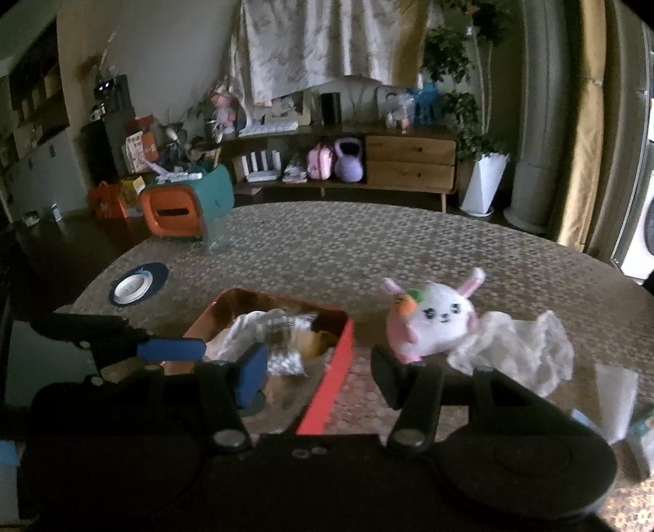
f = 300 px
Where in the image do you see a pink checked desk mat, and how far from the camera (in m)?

Not in the image.

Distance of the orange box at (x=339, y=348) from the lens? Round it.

0.31 m.

